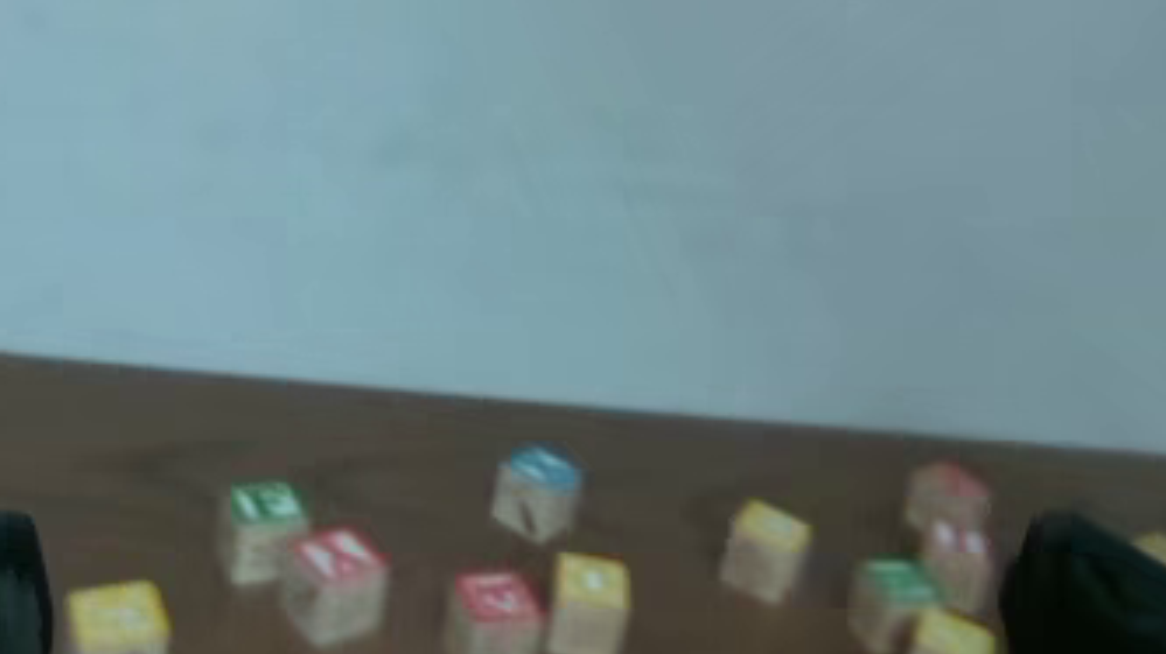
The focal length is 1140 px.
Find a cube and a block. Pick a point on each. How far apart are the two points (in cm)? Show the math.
Cube: pixel (593, 596), depth ≈ 46.9 cm
Block: pixel (117, 617), depth ≈ 40.5 cm
Gap in the image plane ≈ 17.5 cm
Depth gap = 46.9 − 40.5 = 6.4 cm
Straight-line distance = √(gap in the image plane² + depth gap²) = √(17.5² + 6.4²) = 18.6 cm
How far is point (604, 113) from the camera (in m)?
0.646
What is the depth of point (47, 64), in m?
0.588
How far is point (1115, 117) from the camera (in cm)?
70.1
